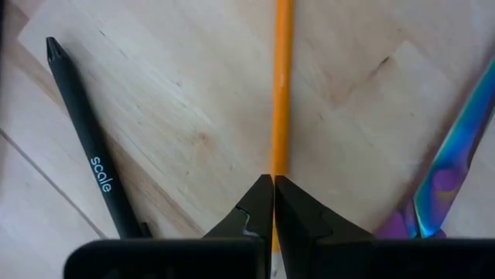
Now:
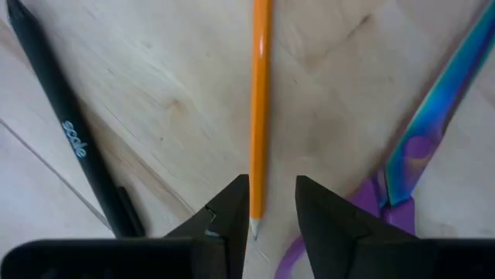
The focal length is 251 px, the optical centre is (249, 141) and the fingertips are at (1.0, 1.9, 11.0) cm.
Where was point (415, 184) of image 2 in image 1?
[445, 217]
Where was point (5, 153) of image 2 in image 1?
[27, 186]
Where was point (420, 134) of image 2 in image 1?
[446, 167]
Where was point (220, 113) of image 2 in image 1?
[247, 148]
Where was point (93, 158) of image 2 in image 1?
[117, 193]
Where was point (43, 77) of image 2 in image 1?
[75, 115]
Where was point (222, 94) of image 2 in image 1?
[248, 129]
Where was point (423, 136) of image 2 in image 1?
[449, 169]
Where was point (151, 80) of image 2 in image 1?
[179, 117]
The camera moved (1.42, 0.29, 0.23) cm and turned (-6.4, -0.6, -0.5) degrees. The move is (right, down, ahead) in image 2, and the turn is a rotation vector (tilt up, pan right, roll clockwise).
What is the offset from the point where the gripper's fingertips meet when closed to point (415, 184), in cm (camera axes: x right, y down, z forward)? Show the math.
Match in image 1: (445, 217)
Lens distortion: small
Corrected for the turn = (445, 217) rotated by (6.4, 0.6, 0.5) degrees = (443, 189)
Shift in x = 443 - 415 = 28 px
Pixels from centre = 443 - 249 = 194 px
Depth = (focal length * move right - pixels from centre * move ahead) / shift = (251 * 1.42 - 194 * 0.23) / 28 = (356.42 - 44.62) / 28 = 311.8 / 28 = 11.1 cm
Right of the camera = (x - centre x) * depth / focal length = (415 - 249) * 11.1 / 251 = 7.3 cm
Down from the camera = (y - centre y) * depth / focal length = (184 - 141) * 11.1 / 251 = 1.9 cm
From the fingertips = (right, down, depth) - fingertips = (7.3, 1.9, 11.1) - (1.0, 1.9, 11.0) = (6.3, 0.0, 0.1) cm
Would the fingertips close on that exact spot? no
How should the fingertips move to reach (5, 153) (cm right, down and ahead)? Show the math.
Match in image 1: (27, 186)
Lens distortion: small
Corrected for the turn = (27, 186) rotated by (6.4, 0.6, 0.5) degrees = (34, 155)
Shift in x = 34 - 5 = 29 px
Pixels from centre = 34 - 249 = -215 px
Depth = (focal length * move right - pixels from centre * move ahead) / shift = (251 * 1.42 - (-215) * 0.23) / 29 = (356.42 - (-49.45)) / 29 = 405.87 / 29 = 14.0 cm
Right of the camera ~ -13.8 cm
Down from the camera ~ 0.6 cm
From the fingertips = (right, down, depth) - fingertips = (-13.8, 0.6, 14.0) - (1.0, 1.9, 11.0) = (-14.8, -1.3, 3.0) cm
Would the fingertips close on that exact spot? no
